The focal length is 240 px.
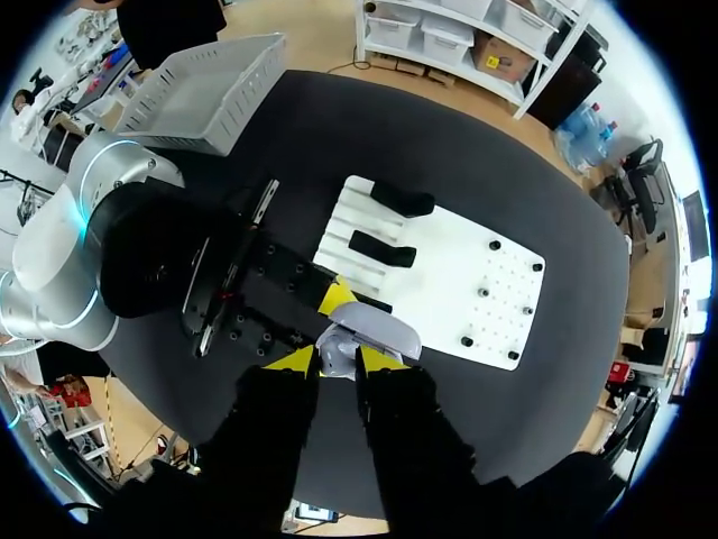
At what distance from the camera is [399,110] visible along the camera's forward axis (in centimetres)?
29.3

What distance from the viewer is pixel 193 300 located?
4.88 inches

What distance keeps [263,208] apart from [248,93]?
26.6 centimetres

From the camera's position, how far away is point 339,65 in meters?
1.187

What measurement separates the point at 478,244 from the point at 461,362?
0.144m

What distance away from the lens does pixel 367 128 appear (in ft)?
0.951

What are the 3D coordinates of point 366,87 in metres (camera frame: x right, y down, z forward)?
(0.033, -0.280, 0.303)

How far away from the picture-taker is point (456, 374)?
24.3 centimetres

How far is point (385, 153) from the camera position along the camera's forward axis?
0.929 ft

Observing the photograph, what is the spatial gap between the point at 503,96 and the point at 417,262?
159.5 cm

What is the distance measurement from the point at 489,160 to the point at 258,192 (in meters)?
0.316

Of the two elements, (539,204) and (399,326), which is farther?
(539,204)

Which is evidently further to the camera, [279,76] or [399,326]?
[279,76]

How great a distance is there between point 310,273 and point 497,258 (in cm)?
24.3

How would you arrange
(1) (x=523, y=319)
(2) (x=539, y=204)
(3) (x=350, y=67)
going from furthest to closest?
(3) (x=350, y=67), (2) (x=539, y=204), (1) (x=523, y=319)

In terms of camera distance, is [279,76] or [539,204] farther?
[279,76]

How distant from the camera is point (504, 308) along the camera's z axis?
0.799 ft

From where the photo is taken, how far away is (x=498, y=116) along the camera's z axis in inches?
43.08

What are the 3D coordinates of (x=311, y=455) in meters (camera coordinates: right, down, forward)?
(-0.046, 0.258, 0.238)

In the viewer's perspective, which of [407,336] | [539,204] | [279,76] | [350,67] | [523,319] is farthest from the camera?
[350,67]

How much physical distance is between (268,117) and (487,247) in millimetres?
359

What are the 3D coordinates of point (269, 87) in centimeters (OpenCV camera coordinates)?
(-12.7, -29.6, 30.5)

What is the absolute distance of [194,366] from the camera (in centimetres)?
25.9
